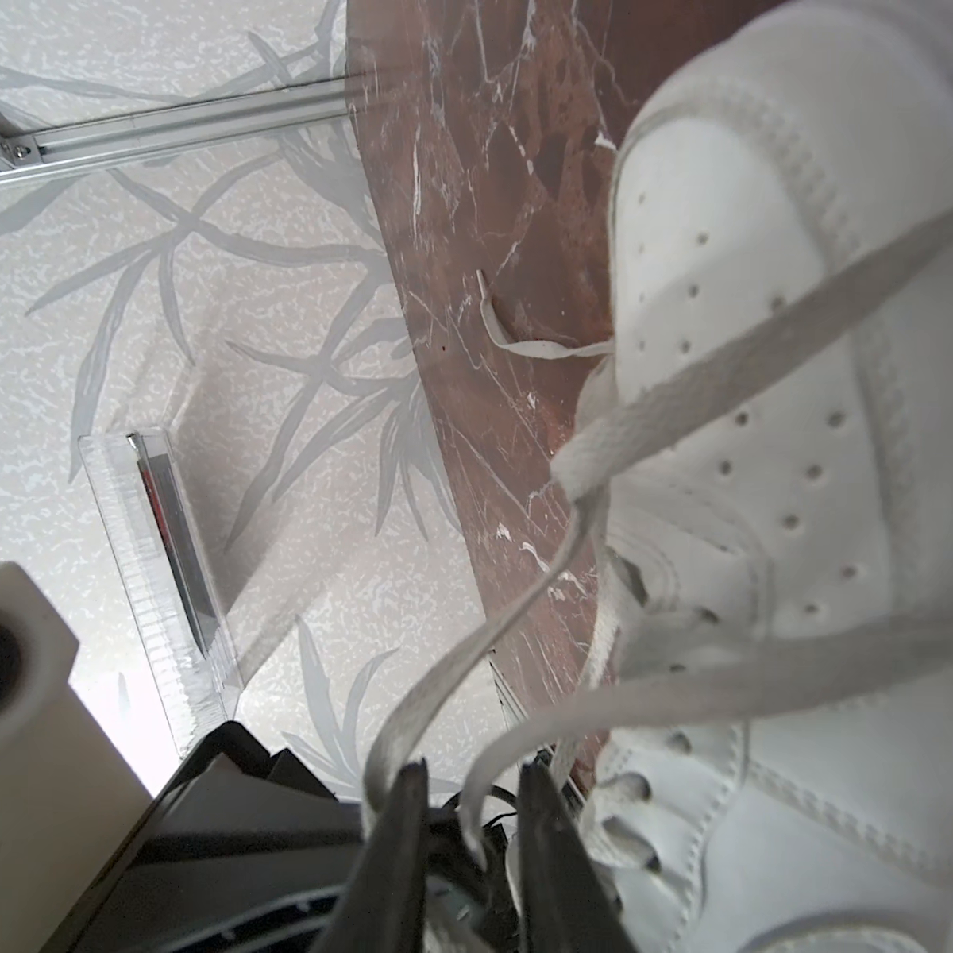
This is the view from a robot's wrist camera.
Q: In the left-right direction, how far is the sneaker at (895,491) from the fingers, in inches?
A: right by 2.3 in
